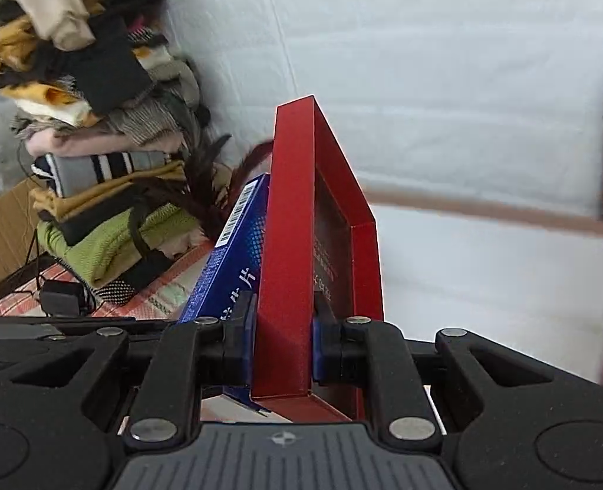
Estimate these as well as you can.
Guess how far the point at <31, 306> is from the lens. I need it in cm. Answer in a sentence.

The distance from the camera to the point at <31, 306> is 63.3 cm.

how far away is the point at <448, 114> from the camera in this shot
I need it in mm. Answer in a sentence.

From the lens, the point at <448, 114> is about 359 mm away.

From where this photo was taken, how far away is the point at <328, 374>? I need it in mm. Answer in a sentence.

The point at <328, 374> appears at a camera distance of 98 mm.

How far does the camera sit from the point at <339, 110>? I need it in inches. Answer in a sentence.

From where the picture was taken, the point at <339, 110> is about 17.3 in away.

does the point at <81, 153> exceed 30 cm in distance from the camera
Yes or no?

yes

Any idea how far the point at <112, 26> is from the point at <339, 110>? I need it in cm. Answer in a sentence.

The estimated distance from the point at <339, 110> to the point at <112, 26> is 29.7 cm.

